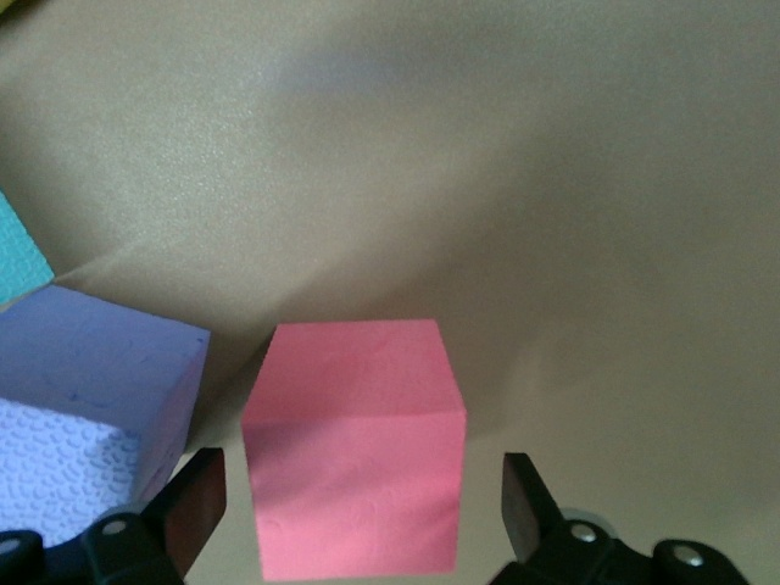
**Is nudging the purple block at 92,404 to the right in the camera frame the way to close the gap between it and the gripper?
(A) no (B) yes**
B

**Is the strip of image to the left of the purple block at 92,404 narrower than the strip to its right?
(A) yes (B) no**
A

